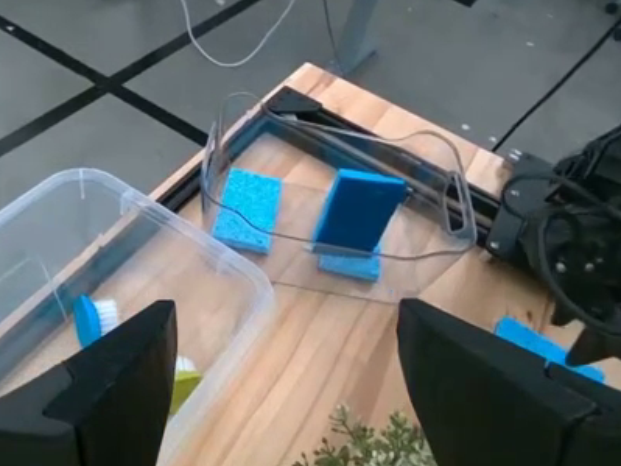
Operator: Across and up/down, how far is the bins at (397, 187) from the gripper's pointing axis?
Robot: Right by 5.0 in, down by 2.2 in.
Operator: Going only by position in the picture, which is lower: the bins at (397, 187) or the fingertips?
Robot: The fingertips.
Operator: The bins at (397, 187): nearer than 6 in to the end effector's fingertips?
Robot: No.
